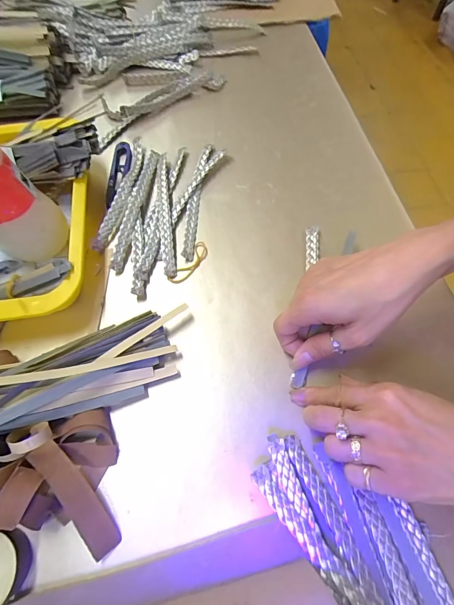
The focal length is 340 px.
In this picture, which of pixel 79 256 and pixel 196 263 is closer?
pixel 79 256

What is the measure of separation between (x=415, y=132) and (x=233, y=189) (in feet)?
5.345

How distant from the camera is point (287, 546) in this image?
0.751 ft

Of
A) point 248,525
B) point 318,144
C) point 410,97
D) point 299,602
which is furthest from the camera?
point 410,97

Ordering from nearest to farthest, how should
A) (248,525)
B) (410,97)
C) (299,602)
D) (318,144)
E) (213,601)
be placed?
1. (299,602)
2. (213,601)
3. (248,525)
4. (318,144)
5. (410,97)

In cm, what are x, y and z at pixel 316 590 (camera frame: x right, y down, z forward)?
(5.0, 16.2, 18.9)

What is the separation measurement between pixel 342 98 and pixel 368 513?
488mm

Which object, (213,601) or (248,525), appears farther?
(248,525)

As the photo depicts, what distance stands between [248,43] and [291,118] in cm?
17.5

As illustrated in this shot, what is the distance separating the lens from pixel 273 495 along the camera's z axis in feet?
0.765

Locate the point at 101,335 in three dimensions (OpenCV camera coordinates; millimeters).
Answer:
(-113, 29, 301)

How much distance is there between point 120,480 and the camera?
260mm

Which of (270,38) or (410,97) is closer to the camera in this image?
(270,38)

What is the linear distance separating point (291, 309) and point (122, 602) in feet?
0.746

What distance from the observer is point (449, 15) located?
160.3cm

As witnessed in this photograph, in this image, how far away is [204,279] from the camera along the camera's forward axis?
0.339 metres

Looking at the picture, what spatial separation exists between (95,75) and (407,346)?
54.9 cm

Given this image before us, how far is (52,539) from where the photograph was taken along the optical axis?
0.237m

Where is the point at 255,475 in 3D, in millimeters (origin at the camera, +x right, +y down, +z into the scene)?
(20, 124, 241)

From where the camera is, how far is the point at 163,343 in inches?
11.74

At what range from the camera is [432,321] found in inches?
12.13

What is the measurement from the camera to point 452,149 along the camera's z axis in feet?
5.041

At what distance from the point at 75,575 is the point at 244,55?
0.648 meters
